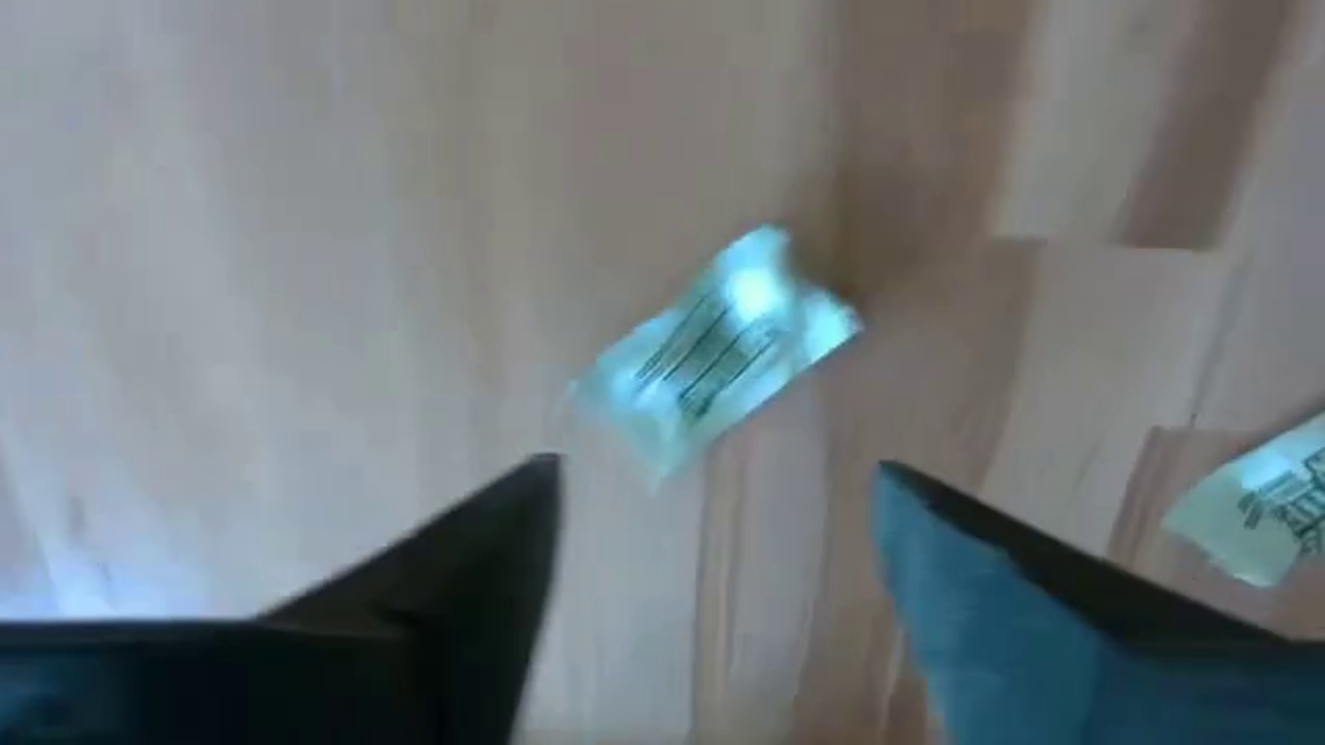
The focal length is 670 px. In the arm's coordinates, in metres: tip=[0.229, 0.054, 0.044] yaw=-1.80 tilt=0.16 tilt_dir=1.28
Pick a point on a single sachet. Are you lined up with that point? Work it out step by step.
Single sachet: pixel (715, 352)
Where the gripper would land: (745, 389)
Gap right in the image: about -0.007 m
Gap up in the image: about 0.009 m
Image right, in the arm's axes = (cos(yaw), sin(yaw)) = (cos(-1.80), sin(-1.80)) = (-0.227, -0.974)
Image up, in the arm's axes = (-sin(yaw), cos(yaw)) = (0.974, -0.227)
Move = gap right * image right + gap up * image up = -0.007 * (-0.227, -0.974) + 0.009 * (0.974, -0.227) = (0.010, 0.005) m
Goal = tip + move = (0.229, 0.054) + (0.010, 0.005) = (0.239, 0.059) m
Distance to move = sqrt(0.010^2 + 0.005^2) = 0.011 m
Lined up (within 0.02 m)? 0.011 < 0.02, so yes
